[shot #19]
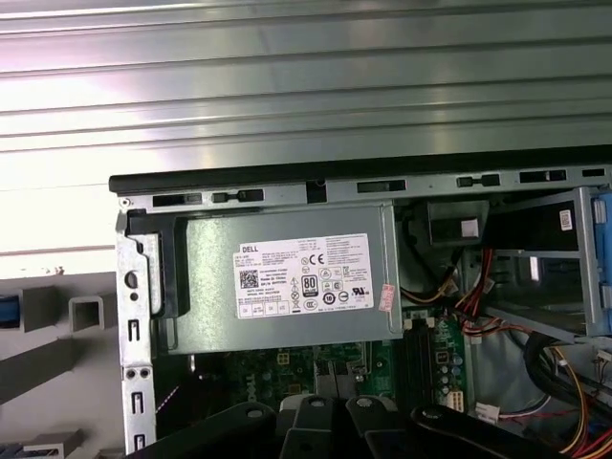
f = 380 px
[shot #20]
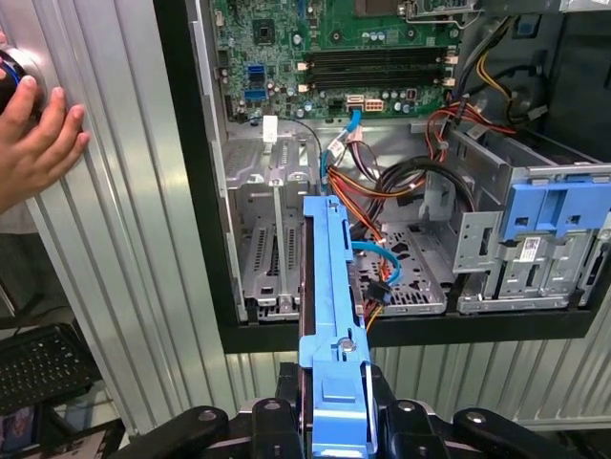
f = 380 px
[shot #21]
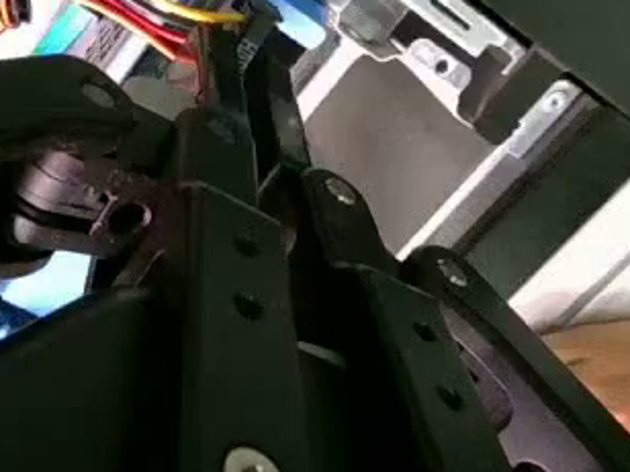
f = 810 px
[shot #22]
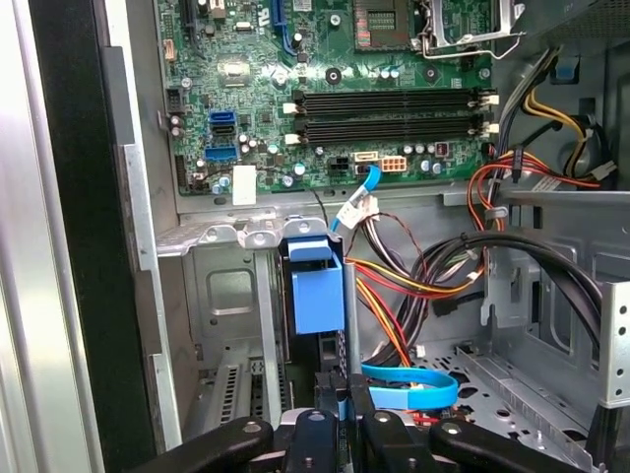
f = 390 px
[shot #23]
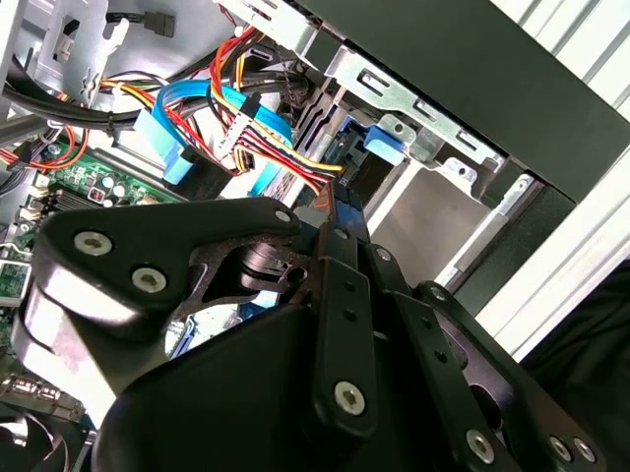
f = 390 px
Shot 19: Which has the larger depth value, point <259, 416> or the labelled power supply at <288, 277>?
the labelled power supply at <288, 277>
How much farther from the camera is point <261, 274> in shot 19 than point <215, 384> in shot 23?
6.0 inches
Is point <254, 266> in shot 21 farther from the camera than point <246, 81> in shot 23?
nope
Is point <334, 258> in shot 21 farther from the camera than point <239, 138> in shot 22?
nope
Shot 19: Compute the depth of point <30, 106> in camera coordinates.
14.9 inches
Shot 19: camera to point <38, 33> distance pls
15.0 inches
